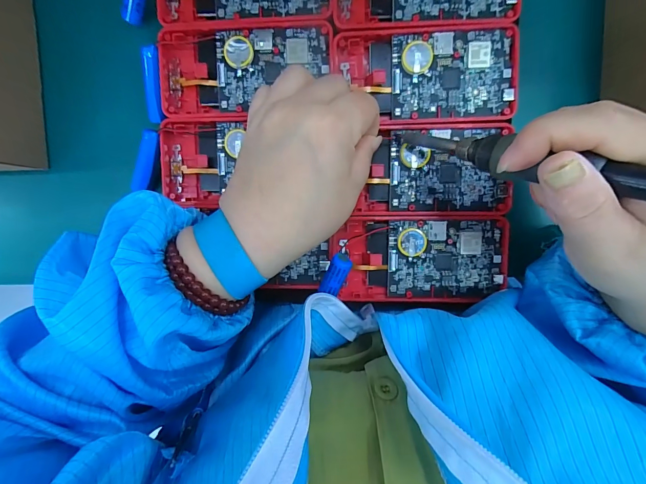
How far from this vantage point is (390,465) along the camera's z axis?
0.519ft

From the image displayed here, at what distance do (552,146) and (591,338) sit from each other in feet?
0.396

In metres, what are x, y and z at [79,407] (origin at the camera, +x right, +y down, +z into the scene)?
(-0.131, 0.089, 0.186)

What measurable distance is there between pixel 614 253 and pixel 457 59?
15.9cm

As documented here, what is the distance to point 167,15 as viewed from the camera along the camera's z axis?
0.811 feet

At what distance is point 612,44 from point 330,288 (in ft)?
0.830

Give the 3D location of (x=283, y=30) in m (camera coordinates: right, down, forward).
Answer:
(-0.028, -0.147, 0.241)

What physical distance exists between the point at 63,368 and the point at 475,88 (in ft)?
0.986

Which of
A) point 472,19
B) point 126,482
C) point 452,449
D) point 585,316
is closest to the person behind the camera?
point 452,449

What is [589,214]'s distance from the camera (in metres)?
0.139

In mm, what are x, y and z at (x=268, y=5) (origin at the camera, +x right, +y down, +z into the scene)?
(-38, -165, 241)

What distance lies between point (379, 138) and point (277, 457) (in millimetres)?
192

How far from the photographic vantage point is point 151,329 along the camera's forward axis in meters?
0.161

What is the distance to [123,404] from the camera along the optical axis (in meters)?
0.186

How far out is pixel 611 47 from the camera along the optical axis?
23.4cm

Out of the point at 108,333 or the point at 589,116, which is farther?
the point at 108,333

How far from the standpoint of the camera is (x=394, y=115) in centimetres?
24.3

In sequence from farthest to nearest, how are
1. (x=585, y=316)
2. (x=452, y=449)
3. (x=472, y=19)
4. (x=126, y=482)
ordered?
1. (x=472, y=19)
2. (x=585, y=316)
3. (x=126, y=482)
4. (x=452, y=449)

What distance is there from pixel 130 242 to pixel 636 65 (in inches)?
12.28

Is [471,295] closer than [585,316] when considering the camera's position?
No

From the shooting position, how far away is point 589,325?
206 mm

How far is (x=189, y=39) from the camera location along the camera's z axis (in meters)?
0.249

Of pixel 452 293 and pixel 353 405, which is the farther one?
pixel 452 293
